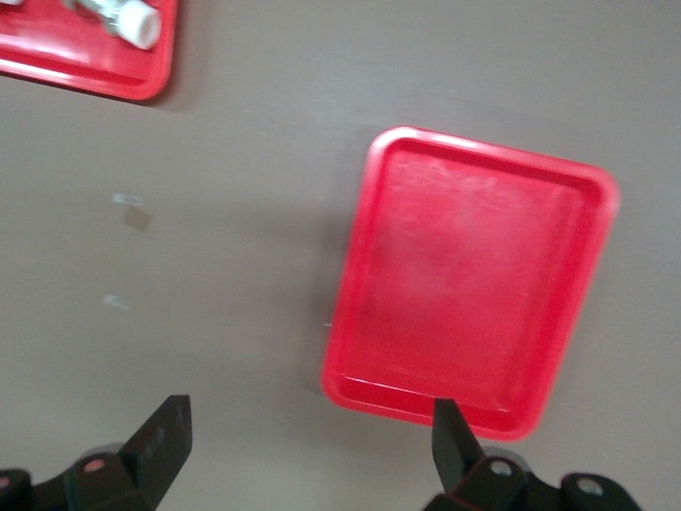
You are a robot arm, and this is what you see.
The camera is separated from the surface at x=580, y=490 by 3.7 inches.
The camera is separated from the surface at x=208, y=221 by 19.2 inches.
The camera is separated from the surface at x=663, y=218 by 17.9 inches.
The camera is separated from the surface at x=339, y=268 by 19.3 inches.
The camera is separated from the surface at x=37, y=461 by 22.9 inches.
